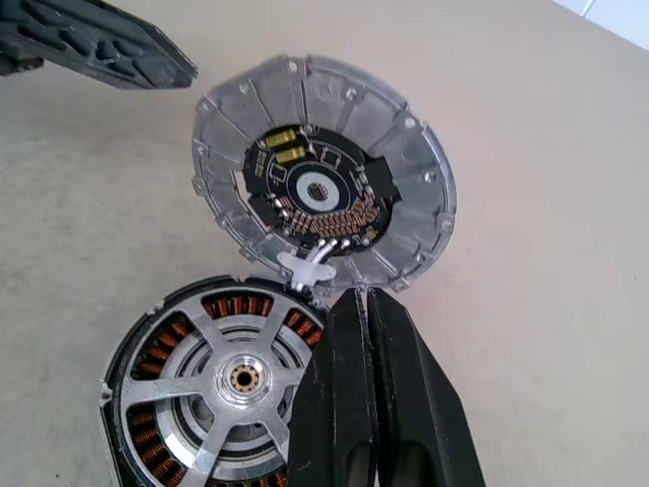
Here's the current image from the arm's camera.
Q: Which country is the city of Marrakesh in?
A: Marrakesh is in Morocco.
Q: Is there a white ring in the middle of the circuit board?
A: Yes, there is.
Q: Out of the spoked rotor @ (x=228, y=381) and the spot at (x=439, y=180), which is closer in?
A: spot at (x=439, y=180)
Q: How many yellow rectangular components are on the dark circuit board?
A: There are two yellow rectangular components on the board.
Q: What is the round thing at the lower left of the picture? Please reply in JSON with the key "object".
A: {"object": "an opened electric motor with copper windings and a spoked metal hub"}
